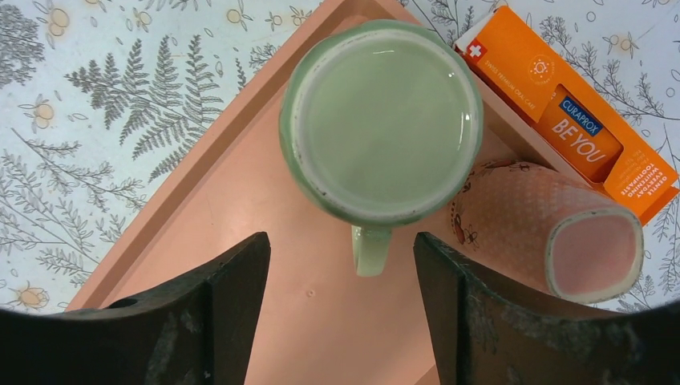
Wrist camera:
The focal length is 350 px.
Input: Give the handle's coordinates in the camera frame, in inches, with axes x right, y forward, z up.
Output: (0.5, 6.2, -0.8)
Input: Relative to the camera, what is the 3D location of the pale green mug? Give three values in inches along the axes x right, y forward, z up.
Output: (0.6, 5.1, 1.2)
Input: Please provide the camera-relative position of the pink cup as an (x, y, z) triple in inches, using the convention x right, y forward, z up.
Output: (3.3, 5.8, -0.5)
